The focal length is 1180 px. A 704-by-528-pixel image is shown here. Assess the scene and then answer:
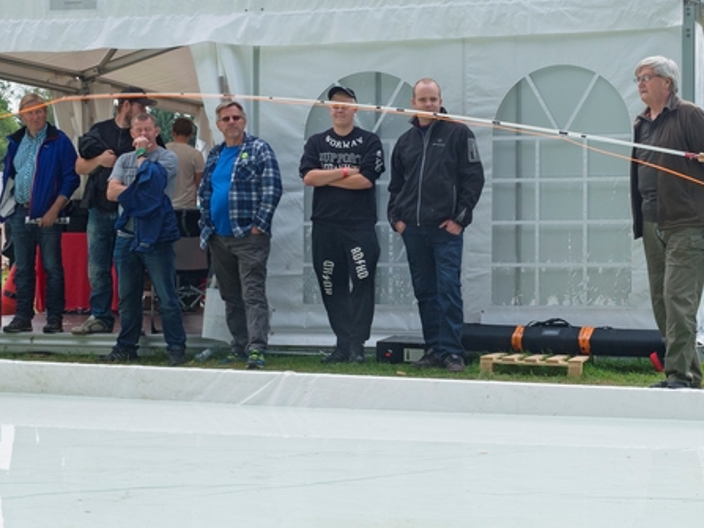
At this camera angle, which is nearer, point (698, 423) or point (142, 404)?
point (698, 423)

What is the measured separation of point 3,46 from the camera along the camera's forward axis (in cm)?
886

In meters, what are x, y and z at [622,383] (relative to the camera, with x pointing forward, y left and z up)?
(6.42, -1.50, -0.66)

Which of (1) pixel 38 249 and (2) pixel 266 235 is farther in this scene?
(1) pixel 38 249

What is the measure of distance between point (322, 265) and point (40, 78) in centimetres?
496

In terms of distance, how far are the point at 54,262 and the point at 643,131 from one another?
4693 mm

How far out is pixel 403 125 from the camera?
796cm

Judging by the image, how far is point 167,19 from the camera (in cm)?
842

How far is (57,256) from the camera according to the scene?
9.09 meters

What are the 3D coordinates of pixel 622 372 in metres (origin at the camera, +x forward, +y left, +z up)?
(7.04, -1.64, -0.66)

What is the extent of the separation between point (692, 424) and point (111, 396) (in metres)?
2.69

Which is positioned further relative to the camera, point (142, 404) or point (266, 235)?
point (266, 235)

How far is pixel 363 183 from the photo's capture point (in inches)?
295

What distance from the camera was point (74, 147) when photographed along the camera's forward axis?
9918 mm

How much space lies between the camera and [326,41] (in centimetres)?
799

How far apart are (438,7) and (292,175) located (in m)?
1.55

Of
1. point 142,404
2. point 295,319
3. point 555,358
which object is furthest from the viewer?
point 295,319

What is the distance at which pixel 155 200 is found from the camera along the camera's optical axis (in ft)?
26.3

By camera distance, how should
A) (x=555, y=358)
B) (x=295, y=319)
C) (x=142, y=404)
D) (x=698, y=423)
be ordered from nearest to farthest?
(x=698, y=423) → (x=142, y=404) → (x=555, y=358) → (x=295, y=319)

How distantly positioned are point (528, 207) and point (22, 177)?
12.2 ft

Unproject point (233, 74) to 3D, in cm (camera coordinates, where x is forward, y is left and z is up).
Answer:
(818, 79, 129)

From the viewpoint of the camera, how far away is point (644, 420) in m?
4.61

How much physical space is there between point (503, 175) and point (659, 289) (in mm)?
1682
